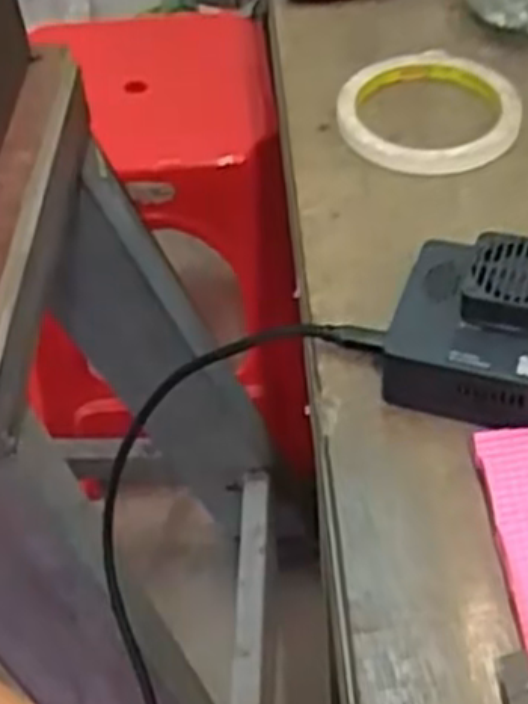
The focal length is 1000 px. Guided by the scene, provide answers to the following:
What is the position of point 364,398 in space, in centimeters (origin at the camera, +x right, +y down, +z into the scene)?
(4.3, 2.0, 42.5)

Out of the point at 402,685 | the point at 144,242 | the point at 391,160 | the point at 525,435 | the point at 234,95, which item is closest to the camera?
the point at 402,685

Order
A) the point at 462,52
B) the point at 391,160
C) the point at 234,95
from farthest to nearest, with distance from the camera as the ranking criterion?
the point at 234,95, the point at 462,52, the point at 391,160

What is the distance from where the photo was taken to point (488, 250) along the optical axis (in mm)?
413

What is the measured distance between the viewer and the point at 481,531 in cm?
37.7

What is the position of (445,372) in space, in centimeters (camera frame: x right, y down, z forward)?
(7.2, 0.8, 39.6)

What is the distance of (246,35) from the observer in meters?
1.015

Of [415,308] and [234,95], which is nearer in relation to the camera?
[415,308]

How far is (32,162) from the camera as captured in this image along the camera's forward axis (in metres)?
0.624

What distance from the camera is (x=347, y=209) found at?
1.646 ft

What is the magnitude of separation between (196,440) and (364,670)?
688mm

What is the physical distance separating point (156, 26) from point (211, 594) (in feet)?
2.085

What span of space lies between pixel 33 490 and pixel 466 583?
28.2 cm

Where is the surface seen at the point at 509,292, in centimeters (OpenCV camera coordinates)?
(9.8, -2.4, 39.7)

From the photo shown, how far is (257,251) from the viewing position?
99.6cm

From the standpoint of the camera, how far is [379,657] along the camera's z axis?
0.346 metres

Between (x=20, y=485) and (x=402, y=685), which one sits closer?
(x=402, y=685)

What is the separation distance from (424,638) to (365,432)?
95 millimetres

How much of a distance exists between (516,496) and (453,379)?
0.054 metres

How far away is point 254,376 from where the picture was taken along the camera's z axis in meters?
1.120

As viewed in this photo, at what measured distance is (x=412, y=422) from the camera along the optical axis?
1.363ft

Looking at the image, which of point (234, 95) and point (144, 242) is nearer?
point (144, 242)

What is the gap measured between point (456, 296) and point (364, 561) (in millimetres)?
114
